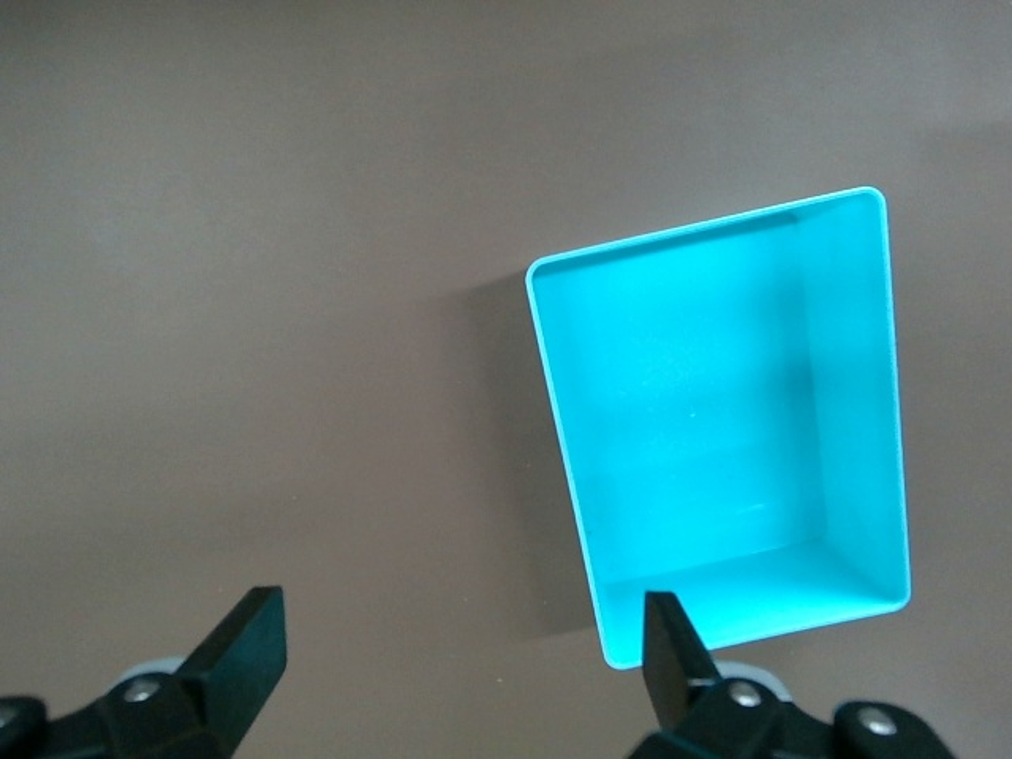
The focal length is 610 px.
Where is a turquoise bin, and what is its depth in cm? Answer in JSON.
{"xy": [718, 354], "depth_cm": 51.8}
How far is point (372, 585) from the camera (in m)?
0.56
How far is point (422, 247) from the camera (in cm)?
49.1
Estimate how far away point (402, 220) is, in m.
0.49
